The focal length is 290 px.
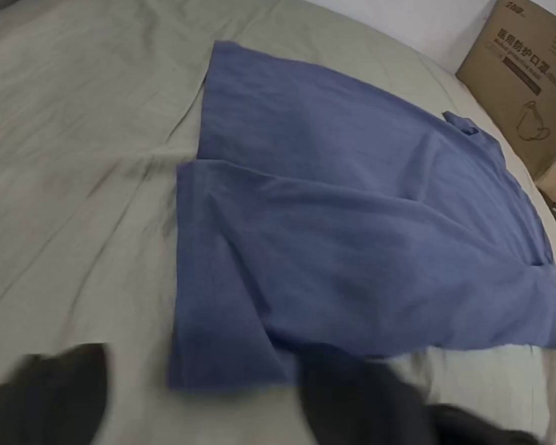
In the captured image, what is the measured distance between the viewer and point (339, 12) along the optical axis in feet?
2.687

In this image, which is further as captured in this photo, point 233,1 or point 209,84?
point 233,1

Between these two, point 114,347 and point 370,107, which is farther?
point 370,107

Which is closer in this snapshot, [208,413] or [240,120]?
[208,413]

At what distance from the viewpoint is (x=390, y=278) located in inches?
8.02

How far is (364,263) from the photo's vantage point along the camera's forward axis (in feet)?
0.667

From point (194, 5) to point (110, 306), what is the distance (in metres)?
0.560

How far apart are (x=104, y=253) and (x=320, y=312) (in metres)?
0.135

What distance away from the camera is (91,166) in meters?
0.167

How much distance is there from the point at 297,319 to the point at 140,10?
526 millimetres

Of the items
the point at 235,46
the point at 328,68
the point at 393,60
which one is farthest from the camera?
the point at 393,60

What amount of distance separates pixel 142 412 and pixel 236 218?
127 mm

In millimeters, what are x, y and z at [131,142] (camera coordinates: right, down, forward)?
(-109, -63, 191)

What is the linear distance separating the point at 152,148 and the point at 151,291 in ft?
0.371

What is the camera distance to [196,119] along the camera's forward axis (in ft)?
0.751

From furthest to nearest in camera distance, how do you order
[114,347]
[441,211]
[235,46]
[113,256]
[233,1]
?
[233,1] → [235,46] → [441,211] → [113,256] → [114,347]

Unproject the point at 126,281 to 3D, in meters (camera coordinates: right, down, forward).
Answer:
(-0.080, 0.033, 0.136)

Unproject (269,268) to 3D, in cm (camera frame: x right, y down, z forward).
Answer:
(-0.5, 2.8, 17.3)

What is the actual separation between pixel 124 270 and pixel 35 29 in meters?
0.449

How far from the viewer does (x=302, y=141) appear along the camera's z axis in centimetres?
25.9

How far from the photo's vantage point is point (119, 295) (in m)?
0.130

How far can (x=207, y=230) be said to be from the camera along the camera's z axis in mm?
171

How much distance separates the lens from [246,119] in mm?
250
